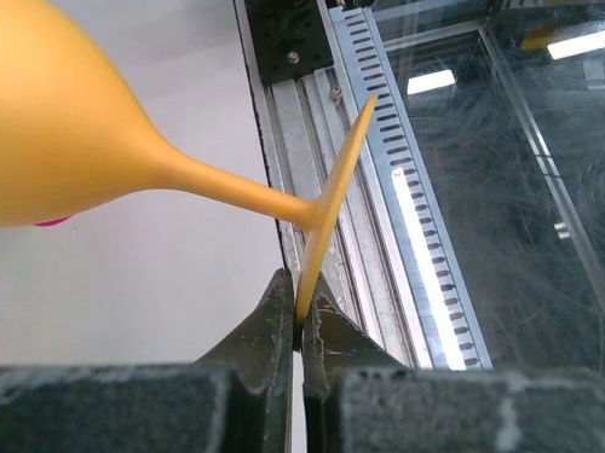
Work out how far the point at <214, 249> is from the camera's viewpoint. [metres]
approx. 0.391 meters
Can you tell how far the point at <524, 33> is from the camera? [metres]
approx. 0.422 meters
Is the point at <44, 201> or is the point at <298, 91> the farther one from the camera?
the point at <298, 91>
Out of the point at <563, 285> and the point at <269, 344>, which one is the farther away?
the point at <563, 285>
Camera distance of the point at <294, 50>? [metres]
approx. 0.441 meters
